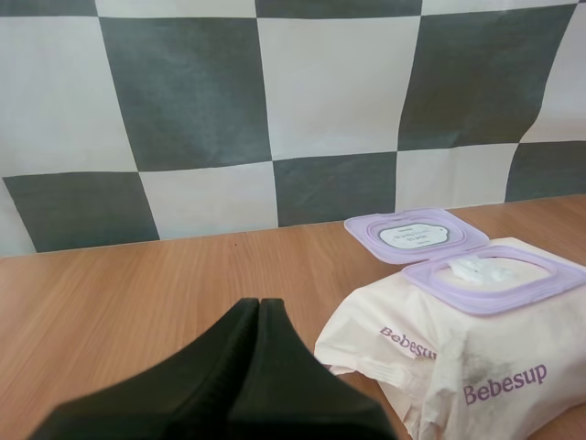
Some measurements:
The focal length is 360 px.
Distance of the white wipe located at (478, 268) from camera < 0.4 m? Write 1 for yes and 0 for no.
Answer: 1
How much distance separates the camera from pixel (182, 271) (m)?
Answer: 0.380
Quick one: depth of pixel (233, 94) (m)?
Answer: 0.372
